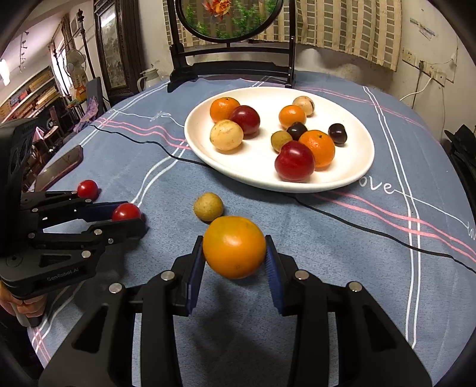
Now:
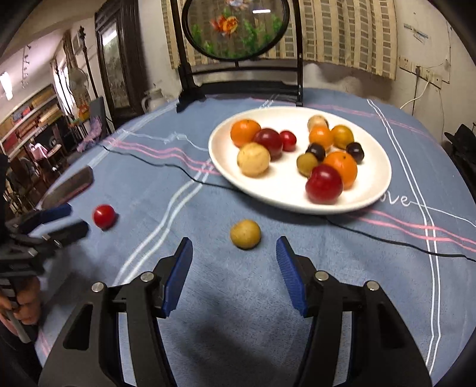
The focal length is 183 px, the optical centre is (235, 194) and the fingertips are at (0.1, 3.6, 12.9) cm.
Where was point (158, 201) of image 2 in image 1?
[136, 176]
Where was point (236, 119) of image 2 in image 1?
[217, 97]
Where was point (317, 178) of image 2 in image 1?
[286, 155]
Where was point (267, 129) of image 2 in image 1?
[245, 106]
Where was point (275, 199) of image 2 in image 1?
[243, 175]
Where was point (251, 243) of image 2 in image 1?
[212, 216]
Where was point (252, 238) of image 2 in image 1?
[212, 211]
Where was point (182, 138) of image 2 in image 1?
[165, 116]
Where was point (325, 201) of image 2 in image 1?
[294, 179]
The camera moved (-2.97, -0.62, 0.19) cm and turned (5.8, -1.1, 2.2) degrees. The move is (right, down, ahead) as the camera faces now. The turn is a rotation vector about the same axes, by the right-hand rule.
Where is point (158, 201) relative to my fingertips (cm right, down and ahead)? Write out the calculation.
Match in image 1: (136, 176)
Lens distortion: too large to triangulate
Estimated depth: about 21.4 cm
Right of the camera: about -9.6 cm
Down from the camera: about 0.9 cm
Offset = (right, down, depth) - fingertips = (-9.6, 0.9, 21.4) - (0.1, 3.6, 12.9) = (-9.7, -2.7, 8.5) cm
Between the fingers? no
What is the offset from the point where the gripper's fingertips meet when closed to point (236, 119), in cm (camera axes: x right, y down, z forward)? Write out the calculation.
Match in image 1: (217, 97)
Lens distortion: too large to triangulate
Estimated depth: about 29.1 cm
Right of the camera: about 0.1 cm
Down from the camera: about -12.5 cm
Offset = (right, down, depth) - fingertips = (0.1, -12.5, 29.1) - (0.1, 3.6, 12.9) = (0.0, -16.1, 16.2) cm
Between the fingers? no
